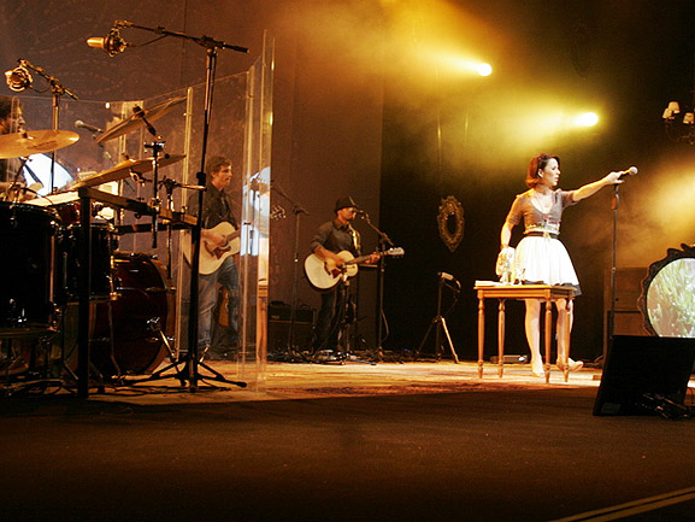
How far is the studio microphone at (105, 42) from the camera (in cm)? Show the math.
Edges: (86, 43), (120, 29)
Physical size parallel to the image plane ~ 18.7 cm
Size in pixels = sqrt((120 - 86)**2 + (43 - 29)**2) = 37 px
Focal length ~ 810 px
Depth = focal length * physical size / size in pixels = 810 * 18.7 / 37 = 409.4 cm
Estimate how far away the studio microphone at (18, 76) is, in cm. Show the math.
Edges: (20, 59), (31, 88)
Physical size parallel to the image plane ~ 17.6 cm
Size in pixels = sqrt((31 - 20)**2 + (88 - 59)**2) = 31 px
Depth = focal length * physical size / size in pixels = 810 * 17.6 / 31 = 459.9 cm
